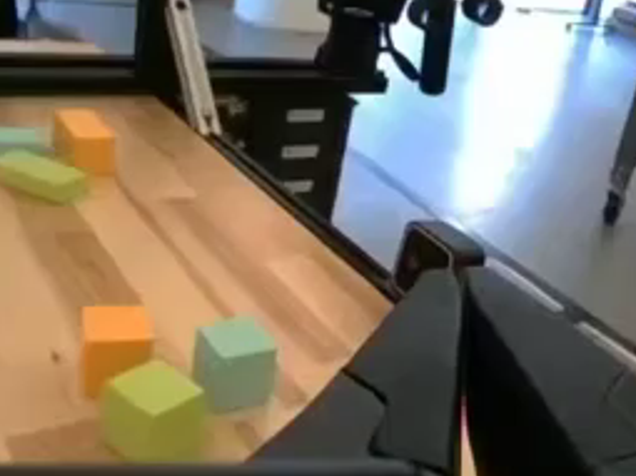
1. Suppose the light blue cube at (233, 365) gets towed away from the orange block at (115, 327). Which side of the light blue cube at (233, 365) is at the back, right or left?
Left.
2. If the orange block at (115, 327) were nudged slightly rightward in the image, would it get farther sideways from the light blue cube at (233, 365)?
No.
